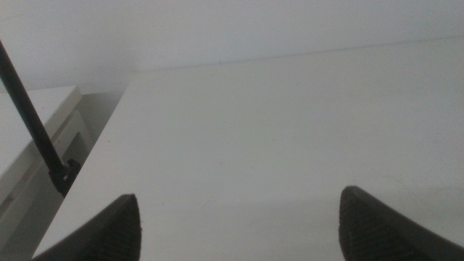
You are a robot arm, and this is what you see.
### The dark rod seen at x=32, y=119: left or right of the hand?
left

### What's the z-distance of the dark rod seen at x=32, y=119 from the camera (inches)?
about 17.4 inches

